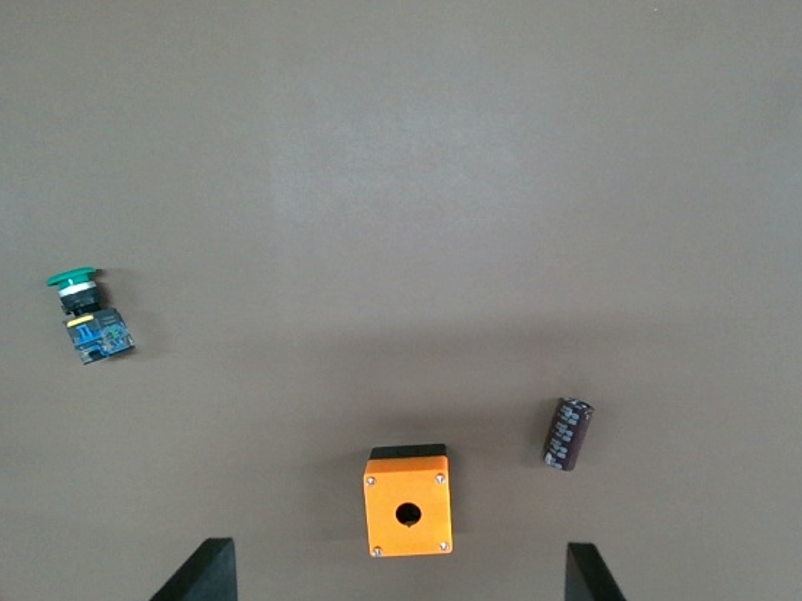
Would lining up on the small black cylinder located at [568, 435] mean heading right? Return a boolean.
true

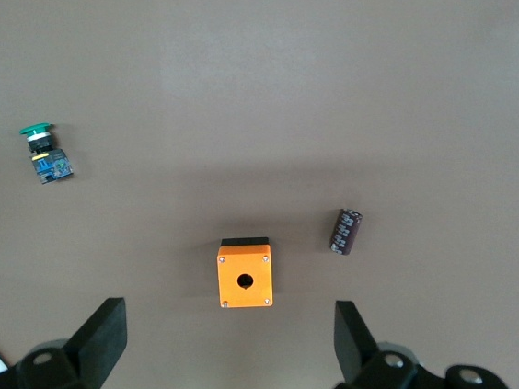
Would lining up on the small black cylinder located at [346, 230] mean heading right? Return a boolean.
true

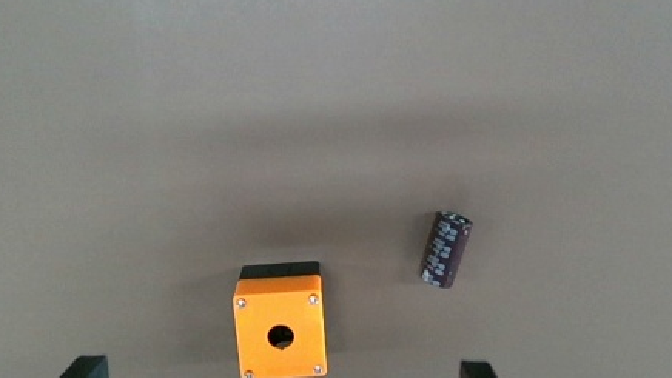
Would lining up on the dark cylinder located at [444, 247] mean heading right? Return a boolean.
true

